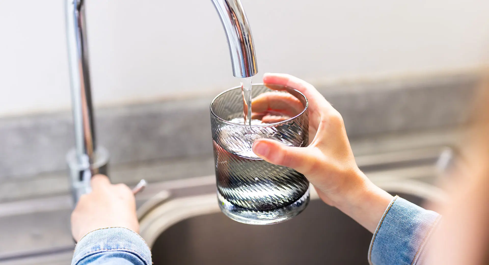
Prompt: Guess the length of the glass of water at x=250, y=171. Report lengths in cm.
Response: The span of the glass of water at x=250, y=171 along its longest direction is 10.3cm.

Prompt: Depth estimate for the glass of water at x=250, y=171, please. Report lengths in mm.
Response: The camera is separated from the glass of water at x=250, y=171 by 458mm.

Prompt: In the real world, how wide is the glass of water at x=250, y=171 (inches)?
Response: A grasp on the glass of water at x=250, y=171 requires a jaw opening of about 2.7in.

